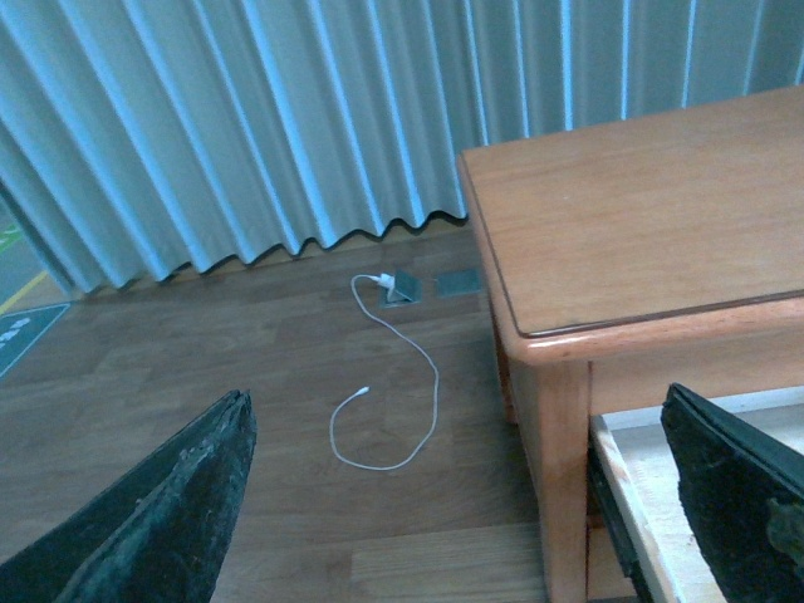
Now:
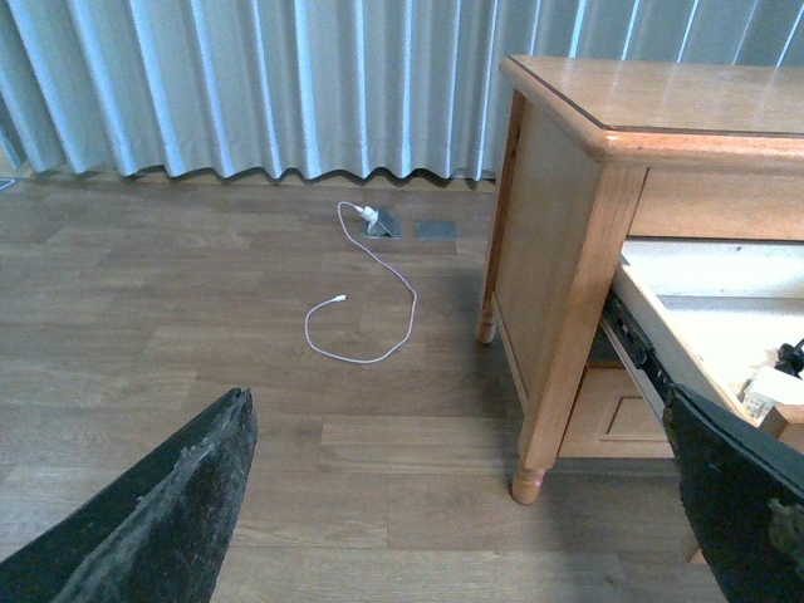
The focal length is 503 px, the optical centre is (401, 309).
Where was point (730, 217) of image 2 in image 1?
[710, 380]
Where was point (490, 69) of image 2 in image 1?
[483, 102]
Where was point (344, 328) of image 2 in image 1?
[370, 426]
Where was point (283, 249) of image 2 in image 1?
[306, 337]
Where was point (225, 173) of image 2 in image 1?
[247, 259]
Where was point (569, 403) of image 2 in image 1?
[581, 560]
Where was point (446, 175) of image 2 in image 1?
[462, 214]
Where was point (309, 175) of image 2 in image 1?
[326, 244]
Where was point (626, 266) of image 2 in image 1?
[601, 437]
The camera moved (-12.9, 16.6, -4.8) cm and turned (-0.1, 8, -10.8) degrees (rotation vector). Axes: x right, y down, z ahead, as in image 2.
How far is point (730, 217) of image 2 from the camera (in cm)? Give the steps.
Same point in image 1: (710, 380)
Lens distortion: small
Corrected for the turn = (710, 380) rotated by (0.1, -8, 10.8) degrees = (604, 421)
Parallax in y = 421 - 217 = 204 px
Pixels from centre = 421 - 309 = 112 px
Depth = (focal length * move down - pixels from centre * move ahead) / parallax = (503 * 16.6 - 112 * (-4.8)) / 204 = (8349.8 - (-537.6)) / 204 = 8887.4 / 204 = 43.6 cm
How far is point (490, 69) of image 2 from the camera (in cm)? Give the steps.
Same point in image 1: (483, 102)
Lens distortion: small
Corrected for the turn = (483, 102) rotated by (0.1, -8, 10.8) degrees = (449, 117)
Parallax in y = 117 - 69 = 48 px
Pixels from centre = 117 - 309 = -192 px
Depth = (focal length * move down - pixels from centre * move ahead) / parallax = (503 * 16.6 - (-192) * (-4.8)) / 48 = (8349.8 - 921.6) / 48 = 7428.2 / 48 = 154.8 cm
